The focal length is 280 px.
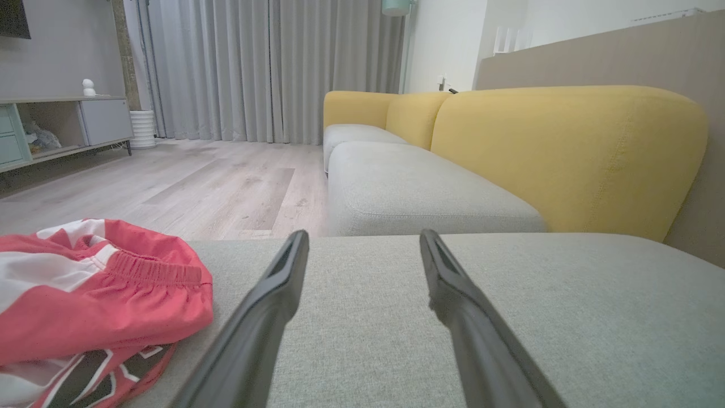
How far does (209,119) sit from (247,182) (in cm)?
201.6

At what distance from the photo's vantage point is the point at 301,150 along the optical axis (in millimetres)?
3166

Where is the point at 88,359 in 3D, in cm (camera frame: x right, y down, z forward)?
(-17.3, 9.0, 16.4)

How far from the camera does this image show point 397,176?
2.919 ft

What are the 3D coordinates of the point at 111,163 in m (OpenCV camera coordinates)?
(-1.992, -0.422, 2.122)

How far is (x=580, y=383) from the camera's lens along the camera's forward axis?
0.712 ft

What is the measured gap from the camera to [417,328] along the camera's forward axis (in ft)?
0.851

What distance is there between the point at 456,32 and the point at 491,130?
1388 mm

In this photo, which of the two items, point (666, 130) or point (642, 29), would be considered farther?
point (642, 29)

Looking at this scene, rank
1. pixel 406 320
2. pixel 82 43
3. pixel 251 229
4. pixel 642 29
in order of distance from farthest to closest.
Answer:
pixel 82 43, pixel 251 229, pixel 642 29, pixel 406 320

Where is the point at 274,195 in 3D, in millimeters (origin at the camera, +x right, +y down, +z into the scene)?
(-544, -133, 1720)

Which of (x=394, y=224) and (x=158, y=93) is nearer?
(x=394, y=224)

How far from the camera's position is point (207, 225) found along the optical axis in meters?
1.272

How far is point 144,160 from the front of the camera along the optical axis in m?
2.306

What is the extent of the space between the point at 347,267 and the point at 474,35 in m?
2.014

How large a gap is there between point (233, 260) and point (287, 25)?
3.612m

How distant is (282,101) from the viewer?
3.385m

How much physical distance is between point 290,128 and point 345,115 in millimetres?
968

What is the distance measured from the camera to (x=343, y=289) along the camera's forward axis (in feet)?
1.009

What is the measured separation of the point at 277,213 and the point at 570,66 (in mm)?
1464

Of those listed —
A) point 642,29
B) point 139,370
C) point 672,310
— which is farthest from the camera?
point 642,29

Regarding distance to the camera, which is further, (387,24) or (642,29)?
(387,24)

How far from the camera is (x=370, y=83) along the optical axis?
346.2 centimetres
